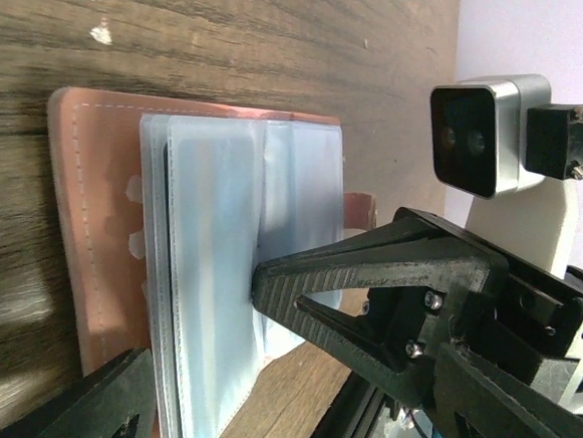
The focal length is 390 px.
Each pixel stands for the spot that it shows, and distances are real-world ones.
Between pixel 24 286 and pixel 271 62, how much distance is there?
0.378 feet

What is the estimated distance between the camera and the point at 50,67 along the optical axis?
8.1 centimetres

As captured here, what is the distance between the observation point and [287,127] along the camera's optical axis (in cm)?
15.2

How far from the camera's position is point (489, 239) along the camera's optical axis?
17.0 centimetres

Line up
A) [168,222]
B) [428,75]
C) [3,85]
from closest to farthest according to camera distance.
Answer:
[3,85]
[168,222]
[428,75]

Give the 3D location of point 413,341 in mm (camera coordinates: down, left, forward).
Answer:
(45, -45, 144)

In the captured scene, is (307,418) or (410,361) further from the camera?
(307,418)

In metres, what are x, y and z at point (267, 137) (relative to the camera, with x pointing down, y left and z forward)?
(-0.029, 0.009, 0.141)

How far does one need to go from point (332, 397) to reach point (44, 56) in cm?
24.2

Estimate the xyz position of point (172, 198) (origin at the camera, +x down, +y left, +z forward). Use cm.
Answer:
(-0.5, 2.9, 9.4)

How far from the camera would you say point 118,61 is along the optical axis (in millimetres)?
95

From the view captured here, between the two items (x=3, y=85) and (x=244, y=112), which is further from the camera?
(x=244, y=112)

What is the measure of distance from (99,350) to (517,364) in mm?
126

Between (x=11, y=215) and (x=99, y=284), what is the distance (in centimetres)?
2.3

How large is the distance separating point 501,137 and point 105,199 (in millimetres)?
125

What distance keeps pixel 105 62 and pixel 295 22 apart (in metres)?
0.10

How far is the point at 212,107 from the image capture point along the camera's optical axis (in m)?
0.12

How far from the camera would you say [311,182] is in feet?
0.56

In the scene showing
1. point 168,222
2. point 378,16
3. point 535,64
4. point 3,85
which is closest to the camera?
point 3,85

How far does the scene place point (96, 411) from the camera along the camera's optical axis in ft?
0.24

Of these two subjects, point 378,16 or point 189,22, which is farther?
point 378,16

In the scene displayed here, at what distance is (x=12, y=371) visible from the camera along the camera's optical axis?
0.259 feet

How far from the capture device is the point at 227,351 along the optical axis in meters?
0.12
